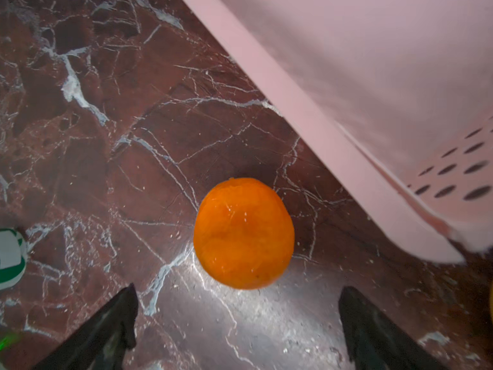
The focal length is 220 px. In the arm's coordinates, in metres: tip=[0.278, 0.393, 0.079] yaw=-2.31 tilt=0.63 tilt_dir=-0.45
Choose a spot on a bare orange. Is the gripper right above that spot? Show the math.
Bare orange: at (244, 234)
Spot straight below the gripper: (247, 279)
Error right in the image ≈ -0.001 m
Error up in the image ≈ 0.022 m
Image right, in the arm's axes = (cos(yaw), sin(yaw)) = (cos(-2.31), sin(-2.31)) = (-0.674, -0.739)
Image up, in the arm's axes = (-sin(yaw), cos(yaw)) = (0.739, -0.674)
Move = error right × image right + error up × image up = -0.001 × (-0.674, -0.739) + 0.022 × (0.739, -0.674) = (0.017, -0.014) m
New position = tip + move = (0.278, 0.393) + (0.017, -0.014) = (0.295, 0.379) m
Length of the move = √(0.017² + (-0.014)²) = 0.022 m
Lined up (within 0.02 m)? 0.022 ≥ 0.02, so no
